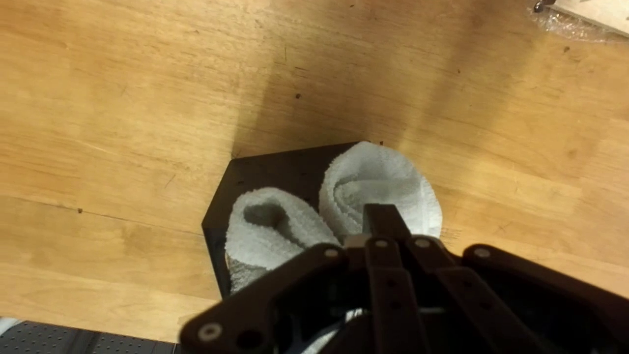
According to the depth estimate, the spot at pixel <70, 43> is 30 cm from the camera.
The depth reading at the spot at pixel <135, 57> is 31 cm.
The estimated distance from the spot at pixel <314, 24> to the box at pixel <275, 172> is 13 cm.
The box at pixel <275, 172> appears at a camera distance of 30 cm.
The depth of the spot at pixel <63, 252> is 37 cm.
